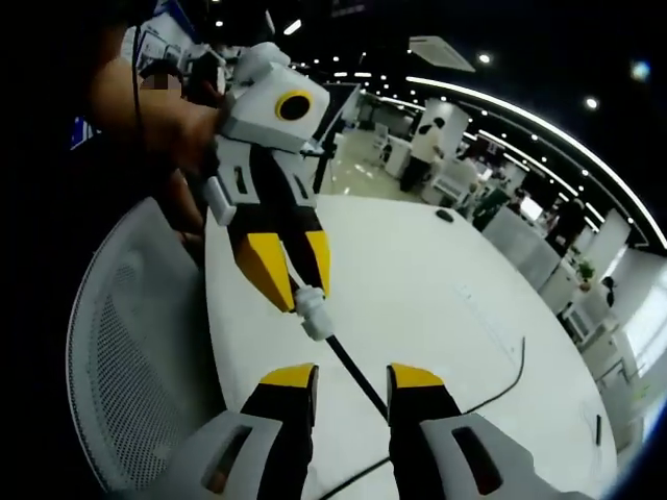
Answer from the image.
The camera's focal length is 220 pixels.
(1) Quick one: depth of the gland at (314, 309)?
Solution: About 0.127m
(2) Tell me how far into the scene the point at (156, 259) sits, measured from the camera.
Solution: About 0.235m
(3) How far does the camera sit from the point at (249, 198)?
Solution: About 0.129m
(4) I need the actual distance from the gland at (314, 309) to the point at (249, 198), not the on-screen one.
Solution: About 0.081m
